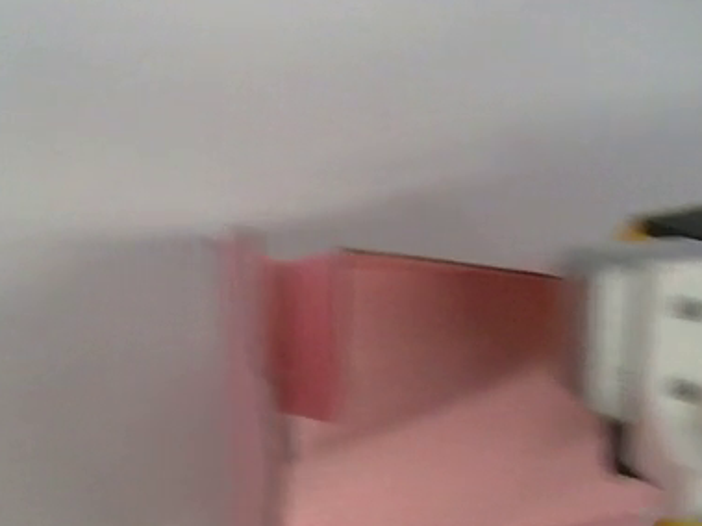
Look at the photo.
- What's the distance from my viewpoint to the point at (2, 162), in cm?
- 24.9 cm
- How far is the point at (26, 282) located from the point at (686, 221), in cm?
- 21.5 cm
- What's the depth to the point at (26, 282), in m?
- 0.231 m
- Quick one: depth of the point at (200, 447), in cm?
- 23.0 cm
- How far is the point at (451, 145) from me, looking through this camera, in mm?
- 360 mm
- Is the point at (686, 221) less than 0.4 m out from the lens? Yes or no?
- yes
